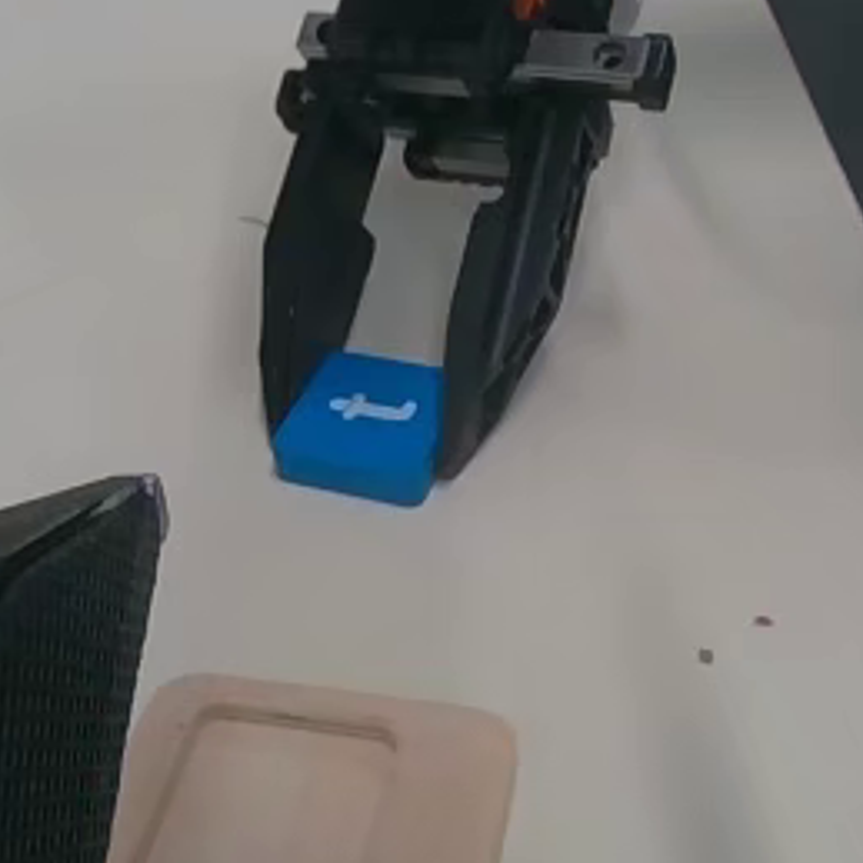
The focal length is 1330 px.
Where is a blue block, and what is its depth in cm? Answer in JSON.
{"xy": [358, 434], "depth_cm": 25.5}
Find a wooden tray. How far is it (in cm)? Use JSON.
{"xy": [344, 808], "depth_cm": 19.9}
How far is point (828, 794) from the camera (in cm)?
20.0
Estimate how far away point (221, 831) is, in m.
0.197
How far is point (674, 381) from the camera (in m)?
0.270
